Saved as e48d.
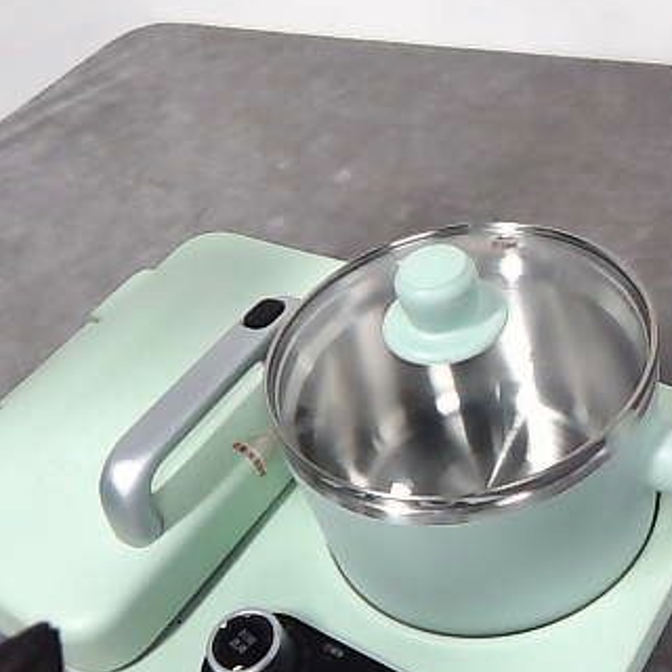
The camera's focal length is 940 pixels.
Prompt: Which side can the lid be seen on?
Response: Right

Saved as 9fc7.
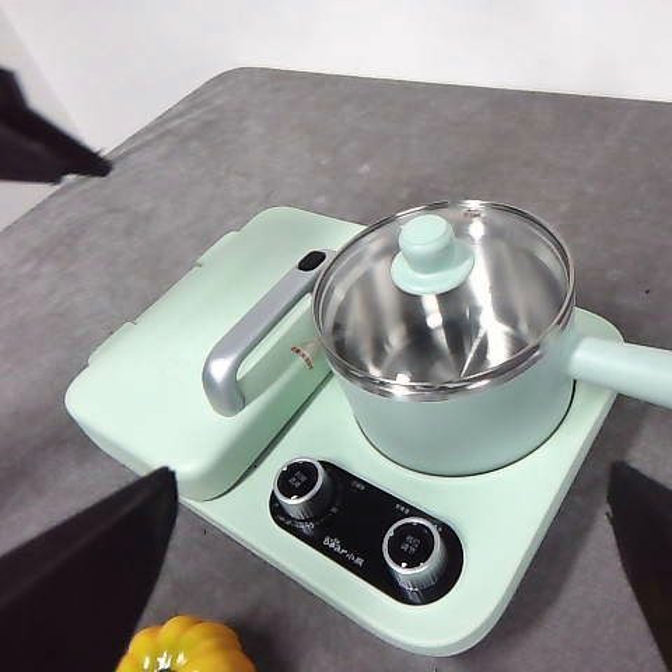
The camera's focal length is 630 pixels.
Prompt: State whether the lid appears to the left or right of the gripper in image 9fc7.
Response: Right

